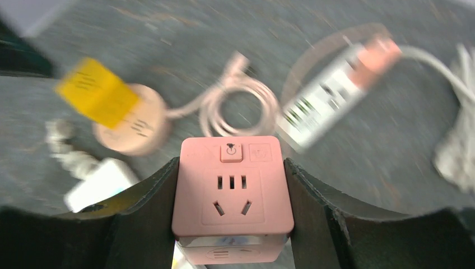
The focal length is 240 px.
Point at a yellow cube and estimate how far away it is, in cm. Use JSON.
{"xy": [94, 91], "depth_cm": 28.1}
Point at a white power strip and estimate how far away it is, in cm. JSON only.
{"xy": [330, 94], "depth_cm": 30.1}
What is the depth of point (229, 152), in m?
0.137
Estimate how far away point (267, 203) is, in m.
0.120
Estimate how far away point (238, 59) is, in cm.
35.9
